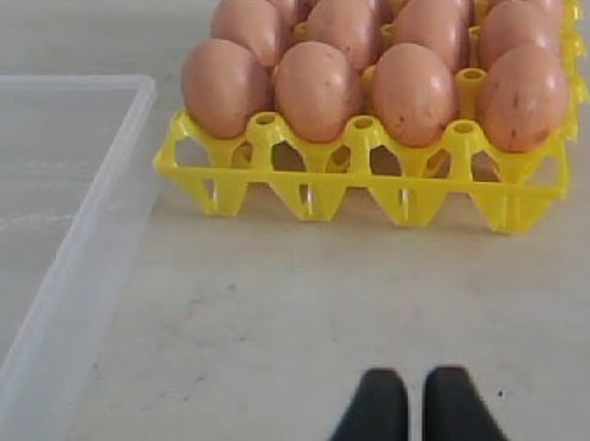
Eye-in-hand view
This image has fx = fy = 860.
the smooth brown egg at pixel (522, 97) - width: 5.1 cm
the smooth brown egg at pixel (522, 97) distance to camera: 41.5 cm
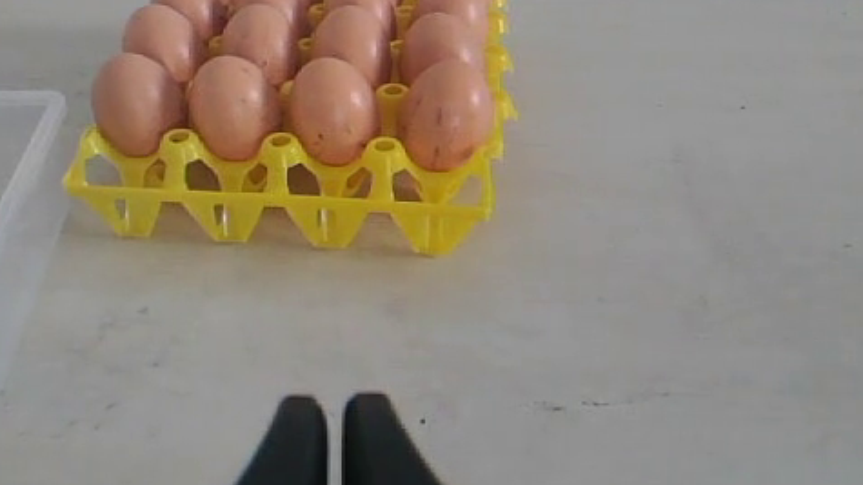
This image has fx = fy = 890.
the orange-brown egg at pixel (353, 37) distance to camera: 44.4 cm
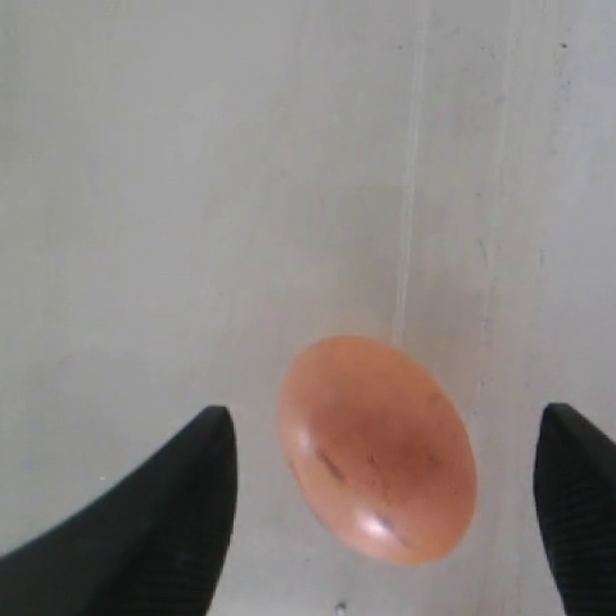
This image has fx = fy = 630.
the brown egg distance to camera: 14.2 cm
